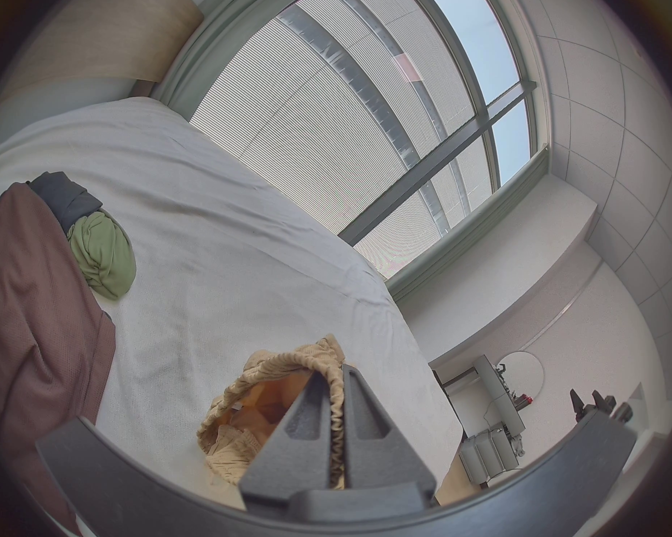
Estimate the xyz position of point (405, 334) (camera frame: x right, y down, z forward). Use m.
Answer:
(0.433, 0.404, 1.083)

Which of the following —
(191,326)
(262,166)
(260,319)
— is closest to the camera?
(191,326)

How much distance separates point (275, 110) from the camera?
2.725 ft

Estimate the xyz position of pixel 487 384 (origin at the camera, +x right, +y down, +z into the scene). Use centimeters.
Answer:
(169.5, 128.8, 151.6)

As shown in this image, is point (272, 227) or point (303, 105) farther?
point (303, 105)

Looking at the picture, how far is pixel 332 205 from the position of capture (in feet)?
4.540

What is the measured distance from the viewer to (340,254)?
1114 millimetres

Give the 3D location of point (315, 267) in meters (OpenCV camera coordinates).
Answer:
(-0.078, -0.003, 0.704)

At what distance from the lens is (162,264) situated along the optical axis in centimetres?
24.4

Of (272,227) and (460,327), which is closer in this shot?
(272,227)

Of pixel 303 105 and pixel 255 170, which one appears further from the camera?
pixel 255 170

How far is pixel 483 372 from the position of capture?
62.99 inches

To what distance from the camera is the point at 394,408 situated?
18.25 inches

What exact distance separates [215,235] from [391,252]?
1.583 metres

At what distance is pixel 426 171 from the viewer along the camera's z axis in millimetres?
1260

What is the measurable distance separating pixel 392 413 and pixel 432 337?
1630mm

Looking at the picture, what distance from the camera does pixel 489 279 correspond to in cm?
162.5

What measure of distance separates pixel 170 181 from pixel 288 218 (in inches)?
20.37

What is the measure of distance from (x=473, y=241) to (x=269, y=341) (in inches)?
88.10

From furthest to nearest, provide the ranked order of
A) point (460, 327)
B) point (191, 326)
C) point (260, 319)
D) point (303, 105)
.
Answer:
point (460, 327) → point (303, 105) → point (260, 319) → point (191, 326)

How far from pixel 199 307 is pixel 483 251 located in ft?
7.923

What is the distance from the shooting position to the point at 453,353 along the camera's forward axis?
176.9 cm

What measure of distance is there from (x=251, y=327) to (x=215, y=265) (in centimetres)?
14.8
